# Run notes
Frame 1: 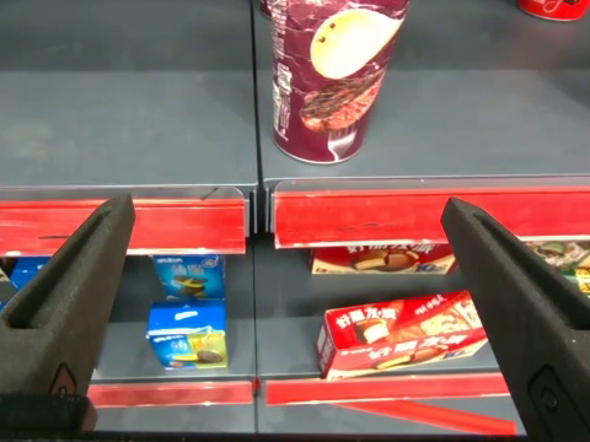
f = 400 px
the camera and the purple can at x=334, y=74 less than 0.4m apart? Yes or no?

yes

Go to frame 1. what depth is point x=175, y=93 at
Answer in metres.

It's about 0.341m away.

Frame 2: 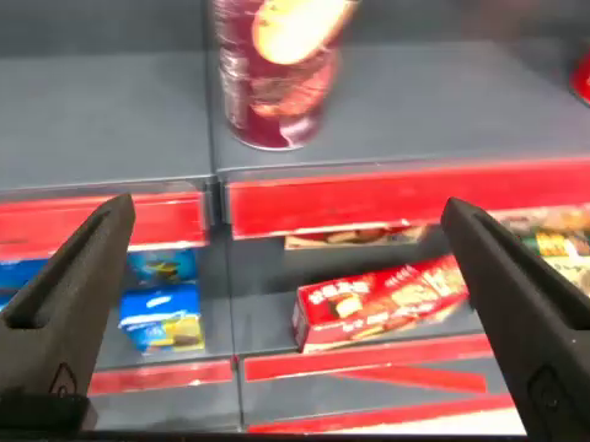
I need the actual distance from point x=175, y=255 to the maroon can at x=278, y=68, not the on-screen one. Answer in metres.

roughly 0.413m

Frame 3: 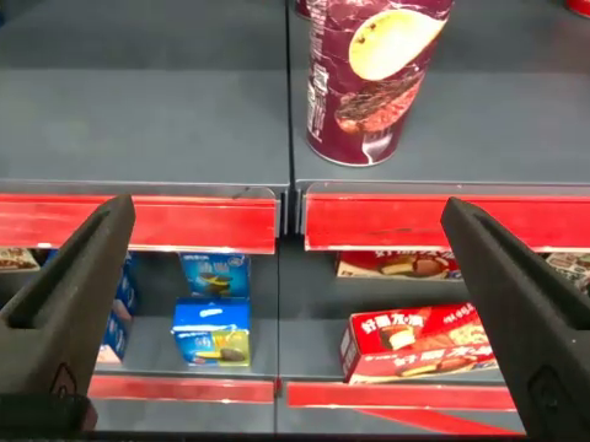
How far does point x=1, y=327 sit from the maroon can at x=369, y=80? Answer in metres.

Looks like 0.207m.

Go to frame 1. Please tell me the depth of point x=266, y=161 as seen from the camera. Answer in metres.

Around 0.279m.

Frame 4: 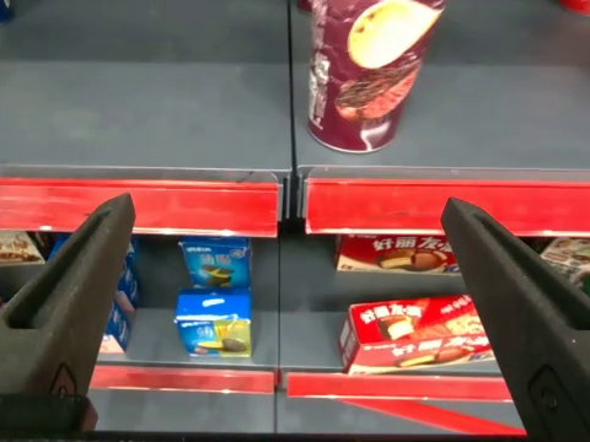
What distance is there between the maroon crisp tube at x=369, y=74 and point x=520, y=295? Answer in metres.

Around 0.180m, point to point.

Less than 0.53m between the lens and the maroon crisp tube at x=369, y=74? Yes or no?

yes

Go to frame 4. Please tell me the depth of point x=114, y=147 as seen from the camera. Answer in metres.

Roughly 0.300m from the viewpoint.

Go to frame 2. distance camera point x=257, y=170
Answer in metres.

It's about 0.255m away.

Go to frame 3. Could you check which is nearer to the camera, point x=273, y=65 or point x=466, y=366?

Going with point x=273, y=65.

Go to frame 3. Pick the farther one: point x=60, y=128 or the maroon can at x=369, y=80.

That's point x=60, y=128.

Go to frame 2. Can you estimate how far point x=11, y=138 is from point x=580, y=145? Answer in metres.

About 0.405m apart.

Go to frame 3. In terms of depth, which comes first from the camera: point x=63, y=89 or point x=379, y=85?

That would be point x=379, y=85.

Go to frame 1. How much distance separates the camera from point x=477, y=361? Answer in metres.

It's about 0.607m away.

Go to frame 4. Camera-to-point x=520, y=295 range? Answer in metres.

It's roughly 0.091m from the lens.

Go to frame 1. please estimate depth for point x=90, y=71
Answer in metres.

It's about 0.349m away.

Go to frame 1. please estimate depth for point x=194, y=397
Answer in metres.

Roughly 0.580m from the viewpoint.

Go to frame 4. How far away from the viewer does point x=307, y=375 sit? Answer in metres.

Point x=307, y=375 sits about 0.589m away.

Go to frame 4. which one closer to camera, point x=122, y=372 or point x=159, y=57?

Point x=159, y=57, by the look of it.

